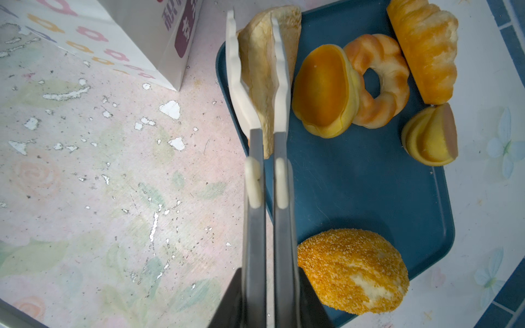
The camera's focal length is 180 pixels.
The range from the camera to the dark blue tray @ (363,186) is 0.262 m.
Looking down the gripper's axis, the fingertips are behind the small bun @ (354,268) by 0.080 m.
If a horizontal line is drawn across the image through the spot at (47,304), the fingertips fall above it.
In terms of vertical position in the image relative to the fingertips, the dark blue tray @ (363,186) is further up.
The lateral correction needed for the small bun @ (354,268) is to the right.
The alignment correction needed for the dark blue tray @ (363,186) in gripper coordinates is 0.139 m to the right and 0.047 m down.
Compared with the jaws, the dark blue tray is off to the right.
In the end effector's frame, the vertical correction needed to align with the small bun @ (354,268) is 0.100 m down.
